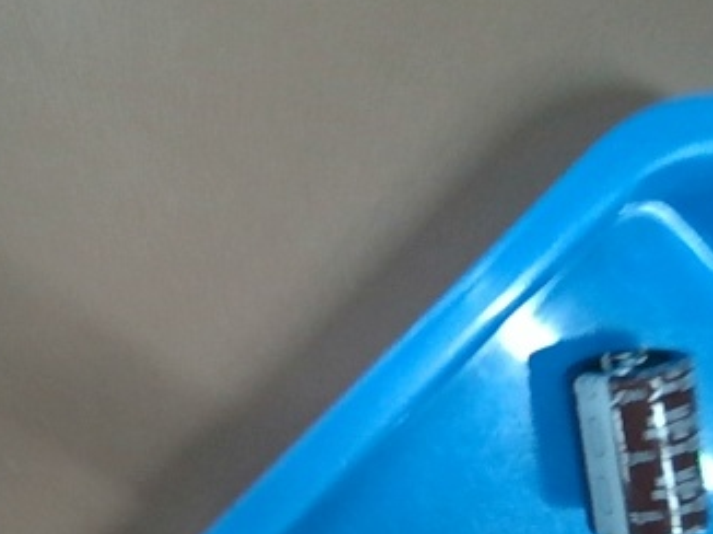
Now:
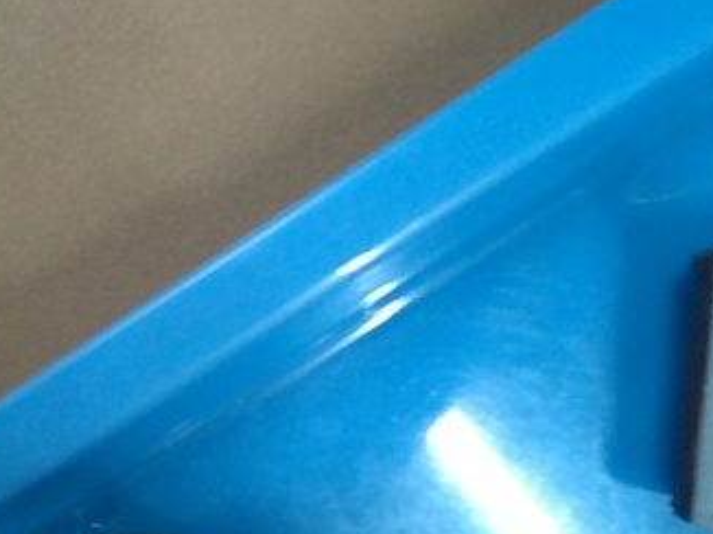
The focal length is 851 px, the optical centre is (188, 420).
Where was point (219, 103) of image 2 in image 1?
[245, 344]
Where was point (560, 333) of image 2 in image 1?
[494, 432]
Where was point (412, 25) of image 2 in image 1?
[354, 268]
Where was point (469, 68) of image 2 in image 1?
[397, 285]
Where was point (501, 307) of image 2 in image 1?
[452, 425]
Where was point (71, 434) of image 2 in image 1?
out of view
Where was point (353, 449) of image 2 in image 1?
[379, 530]
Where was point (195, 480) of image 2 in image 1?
out of view
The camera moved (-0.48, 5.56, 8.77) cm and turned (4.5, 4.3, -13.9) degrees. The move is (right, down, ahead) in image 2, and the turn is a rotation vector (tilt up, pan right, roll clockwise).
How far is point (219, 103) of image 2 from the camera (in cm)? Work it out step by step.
Match in image 1: (245, 344)
Lens distortion: small
Corrected for the turn = (245, 344) rotated by (-4.5, -4.3, 13.9) degrees = (190, 419)
Disparity in y = 419 - 103 = 316 px
Pixels from centre = 419 - 420 = -1 px
Depth = (focal length × move down - pixels from centre × move ahead) / disparity = (851 × 5.56 - (-1) × 8.77) / 316 = (4731.56 - (-8.77)) / 316 = 4740.33 / 316 = 15.0 cm
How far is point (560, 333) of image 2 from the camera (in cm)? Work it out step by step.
Match in image 1: (494, 432)
Lens distortion: small
Corrected for the turn = (494, 432) rotated by (-4.5, -4.3, 13.9) degrees = (407, 562)
Disparity in y = 562 - 333 = 229 px
Pixels from centre = 562 - 420 = 142 px
Depth = (focal length × move down - pixels from centre × move ahead) / disparity = (851 × 5.56 - 142 × 8.77) / 229 = (4731.56 - 1245.34) / 229 = 3486.22 / 229 = 15.2 cm
